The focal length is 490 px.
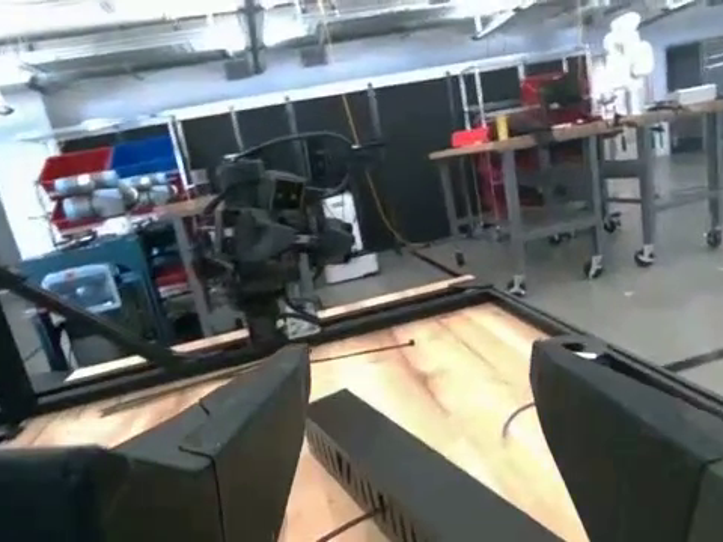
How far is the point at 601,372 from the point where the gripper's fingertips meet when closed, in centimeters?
3.8

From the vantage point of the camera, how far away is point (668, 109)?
2772 mm

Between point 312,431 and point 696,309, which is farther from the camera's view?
point 696,309

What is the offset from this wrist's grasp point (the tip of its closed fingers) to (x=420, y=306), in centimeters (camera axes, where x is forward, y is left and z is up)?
(68.0, -8.3, -3.8)

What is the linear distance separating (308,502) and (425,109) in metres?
4.082

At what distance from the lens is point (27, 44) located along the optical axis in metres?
4.061

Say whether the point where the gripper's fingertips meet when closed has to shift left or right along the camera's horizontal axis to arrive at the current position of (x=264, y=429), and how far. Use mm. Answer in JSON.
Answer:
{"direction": "left", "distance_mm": 28}

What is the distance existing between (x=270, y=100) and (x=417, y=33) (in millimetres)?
1455

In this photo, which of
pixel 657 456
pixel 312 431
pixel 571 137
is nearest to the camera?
pixel 657 456

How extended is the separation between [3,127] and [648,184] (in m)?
4.834

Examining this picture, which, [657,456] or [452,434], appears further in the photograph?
[452,434]

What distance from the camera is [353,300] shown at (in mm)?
3293

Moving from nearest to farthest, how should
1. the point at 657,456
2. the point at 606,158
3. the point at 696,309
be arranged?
1. the point at 657,456
2. the point at 696,309
3. the point at 606,158

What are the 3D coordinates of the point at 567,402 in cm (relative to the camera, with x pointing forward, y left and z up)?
(8.8, -3.8, -2.4)

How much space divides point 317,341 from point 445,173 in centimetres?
358.1

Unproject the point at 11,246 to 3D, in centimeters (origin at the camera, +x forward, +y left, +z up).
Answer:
(397.5, 283.0, 20.0)

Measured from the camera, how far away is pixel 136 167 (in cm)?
357.8

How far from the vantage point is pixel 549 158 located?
10.627 feet

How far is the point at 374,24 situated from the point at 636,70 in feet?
7.722

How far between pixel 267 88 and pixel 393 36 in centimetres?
122.2

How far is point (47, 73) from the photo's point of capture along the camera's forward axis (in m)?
4.174

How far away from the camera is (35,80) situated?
13.490ft

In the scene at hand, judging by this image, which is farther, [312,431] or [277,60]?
[277,60]

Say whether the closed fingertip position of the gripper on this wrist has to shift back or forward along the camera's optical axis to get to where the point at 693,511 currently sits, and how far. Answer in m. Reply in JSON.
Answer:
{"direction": "back", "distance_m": 0.051}

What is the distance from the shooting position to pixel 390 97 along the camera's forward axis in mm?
4091

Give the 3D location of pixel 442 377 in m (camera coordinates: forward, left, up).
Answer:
(0.570, -0.095, -0.125)

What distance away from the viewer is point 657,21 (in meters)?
4.290
